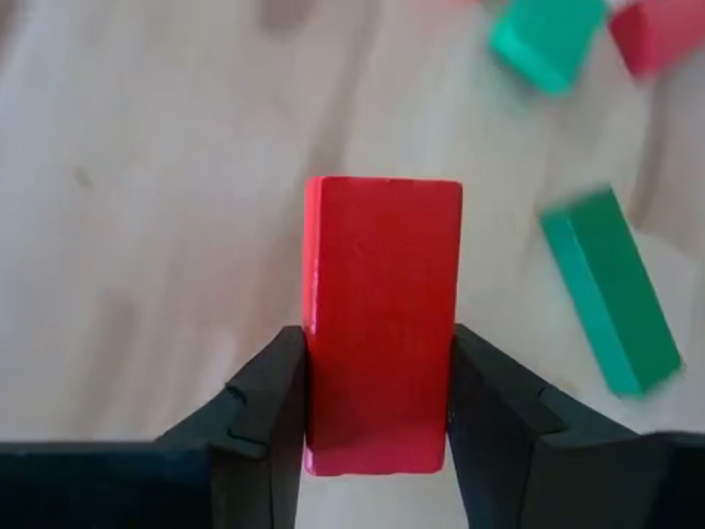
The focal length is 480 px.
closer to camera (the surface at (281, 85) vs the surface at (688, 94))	the surface at (281, 85)
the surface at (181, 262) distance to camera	5.4 in
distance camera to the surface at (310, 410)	3.7 in
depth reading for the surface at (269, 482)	2.6 in
